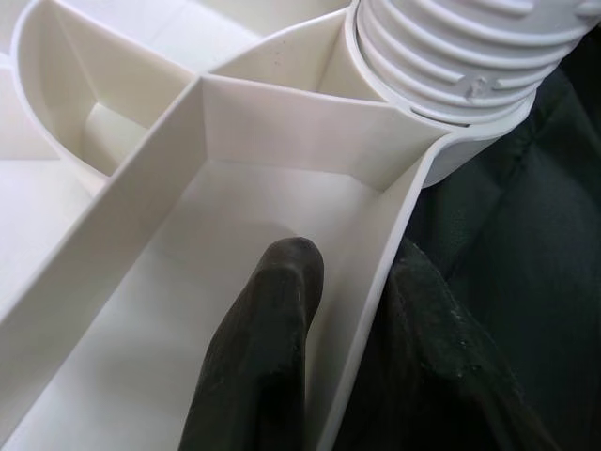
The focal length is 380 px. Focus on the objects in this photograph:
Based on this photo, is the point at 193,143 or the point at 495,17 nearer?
the point at 495,17

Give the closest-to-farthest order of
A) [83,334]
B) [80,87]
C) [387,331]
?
[387,331] → [83,334] → [80,87]

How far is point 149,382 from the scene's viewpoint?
103mm

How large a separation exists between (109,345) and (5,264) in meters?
0.05

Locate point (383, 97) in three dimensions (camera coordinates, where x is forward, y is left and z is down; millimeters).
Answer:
(94, -19, -32)

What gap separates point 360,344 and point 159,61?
0.333ft

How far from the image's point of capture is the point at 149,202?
0.10 metres

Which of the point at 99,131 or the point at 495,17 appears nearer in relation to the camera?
the point at 495,17

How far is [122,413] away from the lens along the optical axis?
9.9 cm

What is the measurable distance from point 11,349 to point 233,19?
15.1 cm

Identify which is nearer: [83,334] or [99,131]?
[83,334]

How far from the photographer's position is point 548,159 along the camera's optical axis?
14.9 centimetres

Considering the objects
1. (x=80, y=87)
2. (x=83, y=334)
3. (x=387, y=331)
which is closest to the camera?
(x=387, y=331)

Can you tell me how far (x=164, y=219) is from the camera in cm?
11.5

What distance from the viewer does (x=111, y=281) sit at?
99 mm

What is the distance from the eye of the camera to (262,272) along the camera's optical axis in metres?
0.07

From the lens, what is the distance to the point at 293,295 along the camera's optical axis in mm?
68

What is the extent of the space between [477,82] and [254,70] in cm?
6.2

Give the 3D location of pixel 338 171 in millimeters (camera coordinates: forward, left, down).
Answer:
(127, -11, -18)

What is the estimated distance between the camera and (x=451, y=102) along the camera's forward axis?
90 millimetres

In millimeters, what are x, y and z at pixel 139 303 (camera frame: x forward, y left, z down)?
(107, 47, 22)

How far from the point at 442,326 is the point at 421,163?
4.6cm
